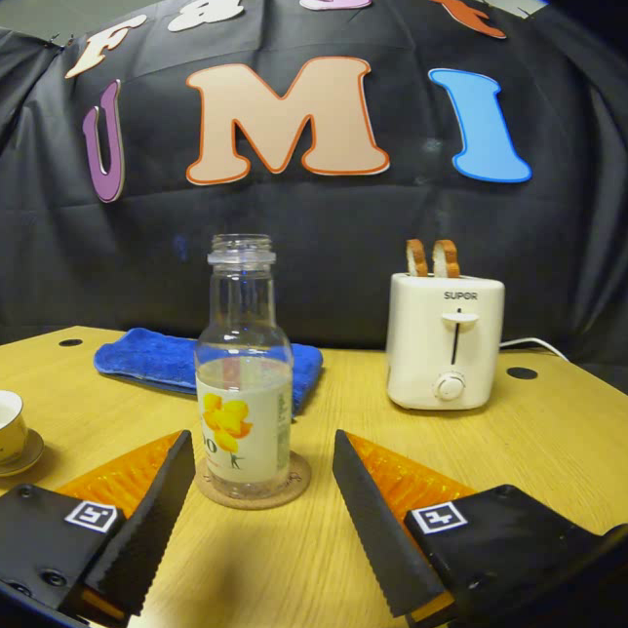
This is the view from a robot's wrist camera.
What would you say the width of the bottle is? Answer in a sentence. Answer: The span of the bottle from edge to edge is 5.4 centimetres.
Find the distance between the blue towel at <147, 357> and the round cork coaster at <298, 469>. Answer in a sentence. Answer: The distance from the blue towel at <147, 357> to the round cork coaster at <298, 469> is 27.6 centimetres.
Quick one: the white toaster or the round cork coaster, which is farther out from the camera? Answer in a sentence. Answer: From the camera's viewpoint, the farther of the round cork coaster and the white toaster is the white toaster.
